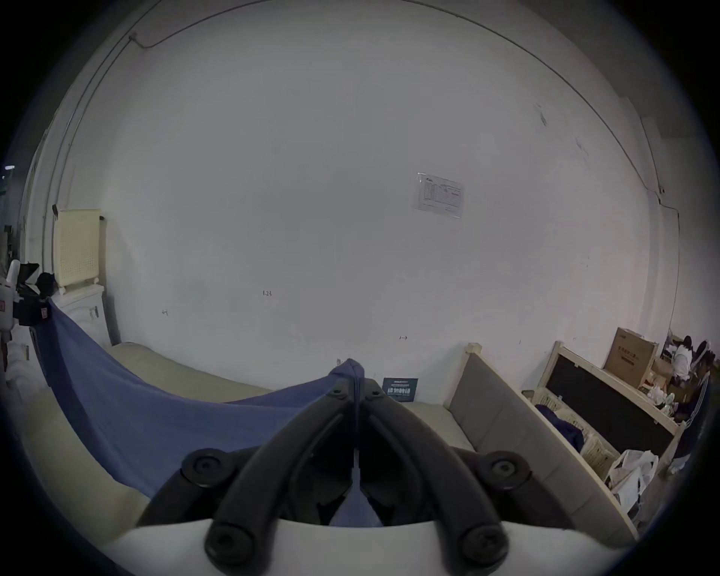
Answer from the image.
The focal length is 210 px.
By my estimate, the point at (375, 155) is 76.4 cm from the camera.
When the point at (211, 201) and the point at (507, 439) are compared by camera distance, the farther is the point at (211, 201).
Seen from the camera, of the point at (281, 136) and the point at (200, 299) the further one is the point at (200, 299).
